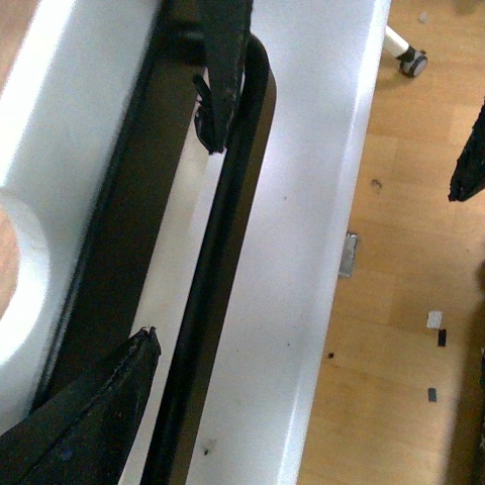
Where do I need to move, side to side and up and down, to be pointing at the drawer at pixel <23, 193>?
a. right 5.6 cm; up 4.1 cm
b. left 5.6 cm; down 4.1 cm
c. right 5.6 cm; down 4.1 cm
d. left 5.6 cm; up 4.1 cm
d.
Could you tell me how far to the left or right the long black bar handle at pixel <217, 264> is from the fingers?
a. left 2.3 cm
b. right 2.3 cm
a.
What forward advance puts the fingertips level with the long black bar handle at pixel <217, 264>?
0.6 cm
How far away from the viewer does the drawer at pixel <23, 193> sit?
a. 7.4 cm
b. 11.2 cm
a.
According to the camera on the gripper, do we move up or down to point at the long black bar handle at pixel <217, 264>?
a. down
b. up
b.
